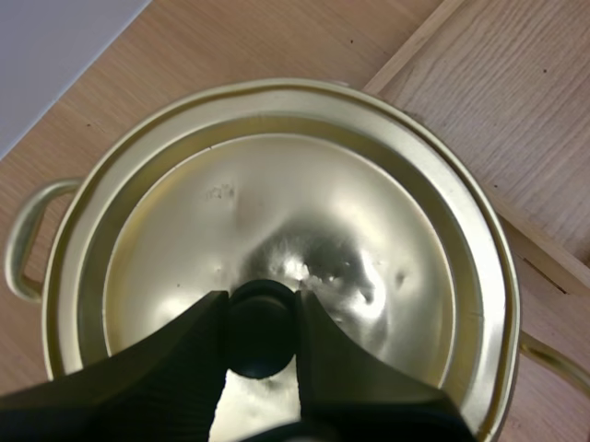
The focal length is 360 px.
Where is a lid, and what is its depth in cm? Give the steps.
Position in the image: (298, 183)
Edge pixels: (69, 211), (513, 276)
Size in pixels = √((513 - 69)² + (276 - 211)²) = 449 px
Actual size ≈ 16.2 cm
Distance from the camera = focal length · actual size / size in pixels = 360 · 16.2 / 449 = 13.0 cm
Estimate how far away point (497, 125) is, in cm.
20.2
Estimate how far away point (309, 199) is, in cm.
13.5
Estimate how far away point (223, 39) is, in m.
0.23
